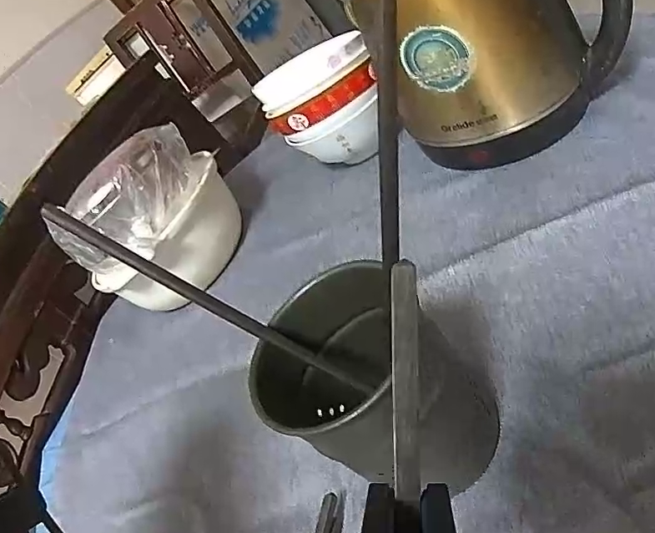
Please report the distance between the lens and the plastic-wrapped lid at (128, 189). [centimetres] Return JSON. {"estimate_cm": 44.6}
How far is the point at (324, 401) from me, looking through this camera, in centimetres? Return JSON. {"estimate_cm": 24.1}
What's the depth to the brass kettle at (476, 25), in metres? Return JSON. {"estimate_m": 0.307}
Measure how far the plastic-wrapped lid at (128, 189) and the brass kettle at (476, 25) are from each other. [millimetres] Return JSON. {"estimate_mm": 321}
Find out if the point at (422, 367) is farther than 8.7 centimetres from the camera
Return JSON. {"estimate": true}
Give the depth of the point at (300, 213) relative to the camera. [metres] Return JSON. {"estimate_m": 0.503}
